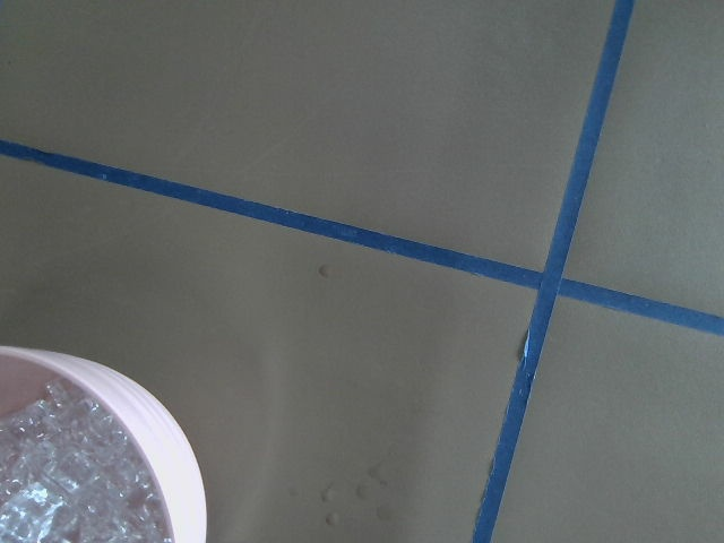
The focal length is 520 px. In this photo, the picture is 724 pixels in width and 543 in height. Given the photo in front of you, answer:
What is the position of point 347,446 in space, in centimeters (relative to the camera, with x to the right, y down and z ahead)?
(-0.9, 10.6, 31.5)

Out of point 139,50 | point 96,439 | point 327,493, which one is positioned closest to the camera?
point 96,439

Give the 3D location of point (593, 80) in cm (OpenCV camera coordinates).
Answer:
(13.1, -10.8, 29.9)

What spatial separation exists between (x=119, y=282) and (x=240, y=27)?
0.181 m

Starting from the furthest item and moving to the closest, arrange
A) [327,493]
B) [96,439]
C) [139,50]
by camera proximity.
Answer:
[139,50] > [327,493] > [96,439]

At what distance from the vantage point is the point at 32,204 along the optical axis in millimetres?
352

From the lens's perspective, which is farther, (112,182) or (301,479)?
(112,182)

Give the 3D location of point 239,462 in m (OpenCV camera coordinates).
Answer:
(-0.077, 0.120, 0.325)

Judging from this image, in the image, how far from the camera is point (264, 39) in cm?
32.9

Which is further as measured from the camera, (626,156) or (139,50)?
(139,50)

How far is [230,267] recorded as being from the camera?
1.080 ft

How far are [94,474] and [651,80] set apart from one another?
0.378m

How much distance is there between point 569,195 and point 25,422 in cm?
34.0

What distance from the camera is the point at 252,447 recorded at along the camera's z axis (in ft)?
1.063

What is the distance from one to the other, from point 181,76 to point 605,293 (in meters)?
0.292

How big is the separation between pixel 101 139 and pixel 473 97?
9.49 inches

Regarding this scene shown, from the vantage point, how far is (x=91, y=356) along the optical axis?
34.2 cm

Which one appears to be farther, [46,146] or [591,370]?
[46,146]

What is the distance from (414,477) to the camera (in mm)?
309

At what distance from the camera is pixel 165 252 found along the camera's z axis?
336 mm

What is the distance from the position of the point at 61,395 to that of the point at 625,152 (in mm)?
348

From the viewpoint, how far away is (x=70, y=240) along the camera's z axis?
347mm

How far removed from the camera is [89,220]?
1.132 ft
